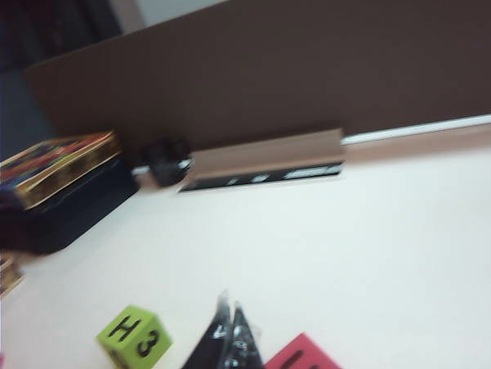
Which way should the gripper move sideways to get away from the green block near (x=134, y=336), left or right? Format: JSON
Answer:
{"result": "right"}
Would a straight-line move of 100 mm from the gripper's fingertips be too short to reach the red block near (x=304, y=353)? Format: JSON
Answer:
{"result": true}
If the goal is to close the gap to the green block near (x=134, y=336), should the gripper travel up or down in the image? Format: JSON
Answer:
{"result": "down"}
